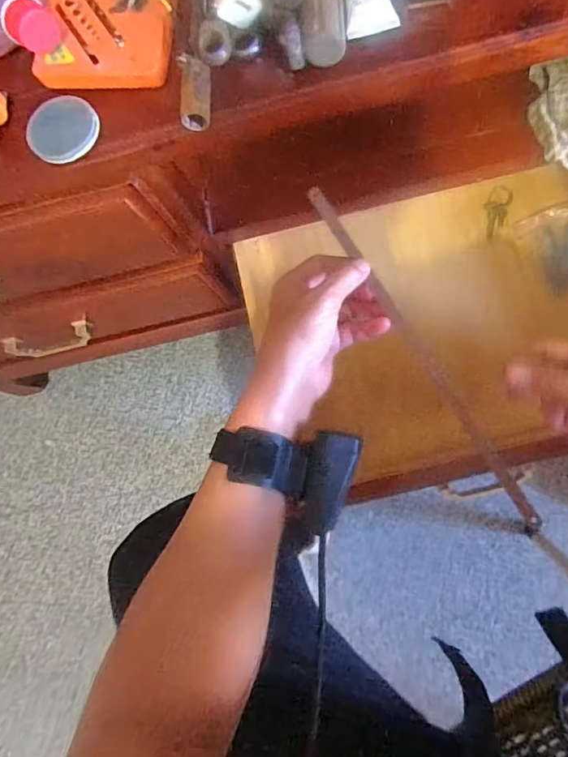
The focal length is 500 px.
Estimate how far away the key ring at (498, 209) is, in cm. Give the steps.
Opposite edges: (502, 186), (488, 239)
Actual size ≈ 7.2 cm
Size in pixels = √((502 − 488)² + (239 − 186)²) = 55 px
Distance = focal length × actual size / size in pixels = 500 × 7.2 / 55 = 65.5 cm
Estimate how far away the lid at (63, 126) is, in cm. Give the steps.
Opposite edges: (25, 130), (100, 130)
Actual size ≈ 5.6 cm
Size in pixels = 100 − 25 = 75 px
Distance = focal length × actual size / size in pixels = 500 × 5.6 / 75 = 37.3 cm
